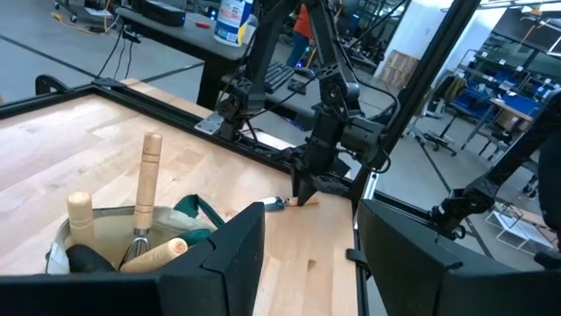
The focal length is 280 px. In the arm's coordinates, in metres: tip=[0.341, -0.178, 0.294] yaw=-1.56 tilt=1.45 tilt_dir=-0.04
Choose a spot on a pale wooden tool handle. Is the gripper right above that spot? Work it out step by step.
Pale wooden tool handle: at (152, 139)
Going straight down, the gripper lands: below the image
Error right in the image ≈ -0.107 m
Error up in the image ≈ 0.159 m
Image right, in the arm's axes = (cos(yaw), sin(yaw)) = (cos(-1.56), sin(-1.56)) = (0.011, -1.000)
Image up, in the arm's axes = (-sin(yaw), cos(yaw)) = (1.000, 0.011)
Move = error right · image right + error up · image up = -0.107 · (0.011, -1.000) + 0.159 · (1.000, 0.011) = (0.158, 0.109) m
Target = tip + move = (0.341, -0.178) + (0.158, 0.109) = (0.499, -0.069) m
Distance to move = √(0.158² + 0.109²) = 0.192 m
Lined up (within 0.02 m)? 0.192 ≥ 0.02, so no
